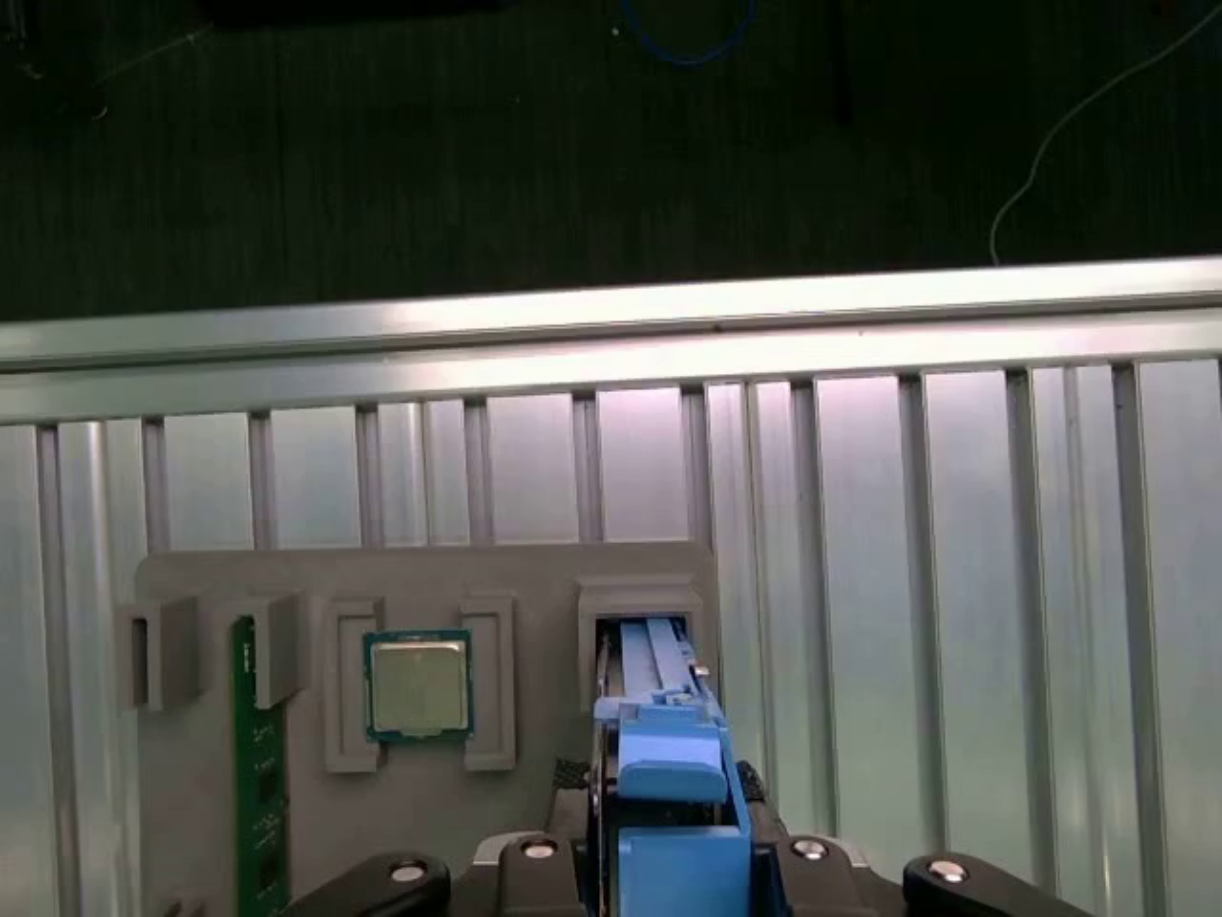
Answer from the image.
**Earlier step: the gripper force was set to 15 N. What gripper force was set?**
The gripper force was set to 15 N.

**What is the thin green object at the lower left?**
a green circuit board

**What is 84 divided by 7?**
12

**Give me the width of the processor chip near (x=417, y=684), please.**
~1.4 in

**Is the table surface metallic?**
Yes, the table surface is metallic.

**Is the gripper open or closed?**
closed on a blue part

